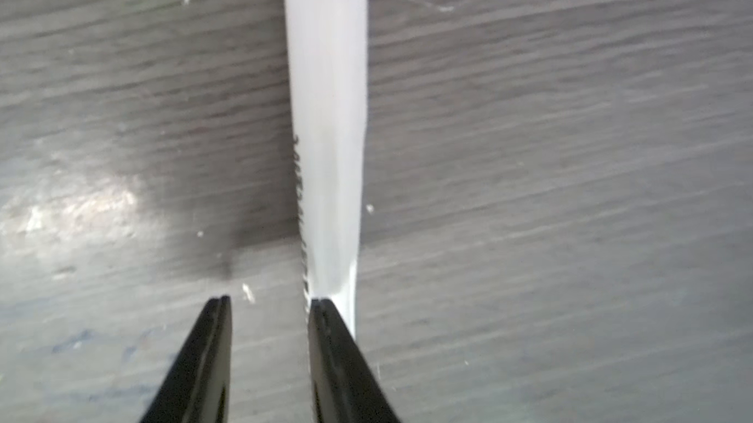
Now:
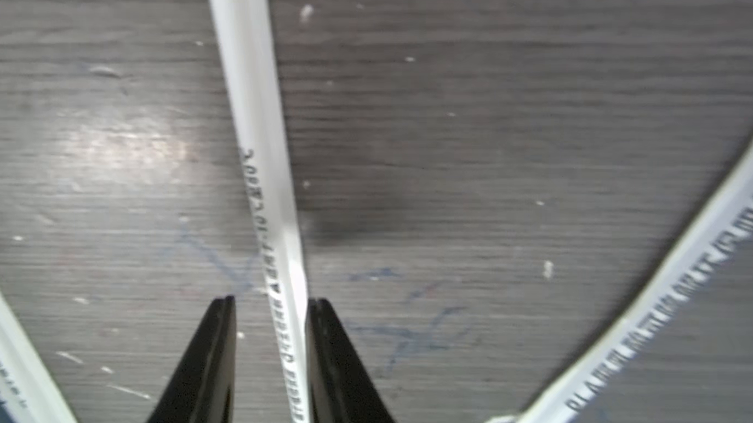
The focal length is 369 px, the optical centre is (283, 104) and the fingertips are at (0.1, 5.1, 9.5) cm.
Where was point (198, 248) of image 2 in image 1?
out of view
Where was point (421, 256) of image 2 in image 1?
[113, 311]
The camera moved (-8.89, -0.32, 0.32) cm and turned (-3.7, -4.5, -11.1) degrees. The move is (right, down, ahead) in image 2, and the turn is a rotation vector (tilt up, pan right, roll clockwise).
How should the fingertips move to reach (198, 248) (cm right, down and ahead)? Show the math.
Same point in image 1: out of view, so can't triangulate
Depth by eye ≈ 10.8 cm
Right of the camera ≈ -2.5 cm
Down from the camera ≈ 3.9 cm
From the fingertips = (right, down, depth) - fingertips = (-2.5, 3.9, 10.8) - (0.1, 5.1, 9.5) = (-2.6, -1.2, 1.3) cm
Is that point where the fingertips would close? no
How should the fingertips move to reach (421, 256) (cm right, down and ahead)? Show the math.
Same point in image 1: (113, 311)
Lens distortion: small
Without the rotation = (113, 311) rotated by (3.7, 4.5, 11.1) degrees = (120, 243)
Parallax in x = 120 - 421 = -301 px
Pixels from centre = 120 - 283 = -163 px
Depth = (focal length * move right - pixels from centre * move ahead) / parallax = (369 * (-8.89) - (-163) * 0.32) / (-301) = (-3280.41 - (-52.16)) / (-301) = -3228.25 / (-301) = 10.7 cm
Right of the camera ≈ 4.0 cm
Down from the camera ≈ 4.1 cm
From the fingertips = (right, down, depth) - fingertips = (4.0, 4.1, 10.7) - (0.1, 5.1, 9.5) = (3.9, -1.0, 1.2) cm
Is that point where the fingertips would close? no
